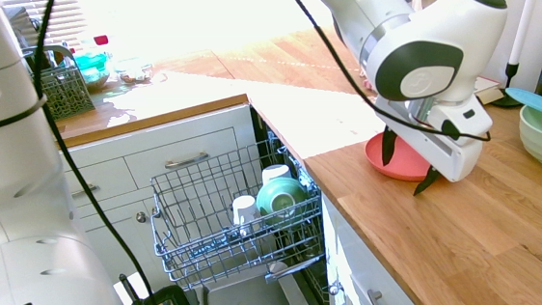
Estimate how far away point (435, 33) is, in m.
0.429
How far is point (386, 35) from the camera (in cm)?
43.8
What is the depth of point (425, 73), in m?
0.443
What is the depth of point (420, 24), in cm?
42.9
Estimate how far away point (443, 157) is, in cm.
58.3
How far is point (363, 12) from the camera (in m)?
0.474
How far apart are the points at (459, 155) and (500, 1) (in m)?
0.201
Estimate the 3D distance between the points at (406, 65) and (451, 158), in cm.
19.7
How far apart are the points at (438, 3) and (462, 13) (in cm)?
3.0
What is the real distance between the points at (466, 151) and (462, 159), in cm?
1.5
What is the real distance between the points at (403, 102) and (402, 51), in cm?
18.3
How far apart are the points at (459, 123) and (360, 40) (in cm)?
17.9
